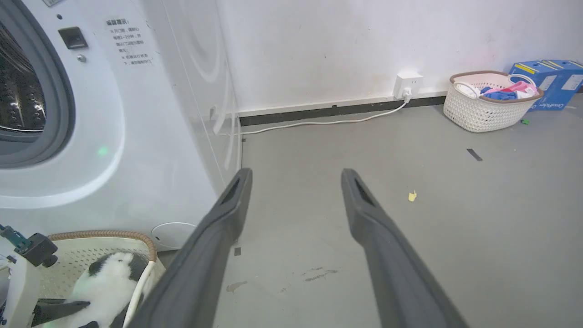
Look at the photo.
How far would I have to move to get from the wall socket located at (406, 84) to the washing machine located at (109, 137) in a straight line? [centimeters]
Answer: 104.7 cm.
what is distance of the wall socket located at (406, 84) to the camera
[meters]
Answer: 0.958 m.
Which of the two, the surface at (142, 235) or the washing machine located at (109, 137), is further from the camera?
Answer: The surface at (142, 235).
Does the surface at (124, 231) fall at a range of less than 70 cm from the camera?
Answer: Yes.
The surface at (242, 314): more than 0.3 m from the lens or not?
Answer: Yes.
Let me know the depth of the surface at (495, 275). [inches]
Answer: 20.3 in.
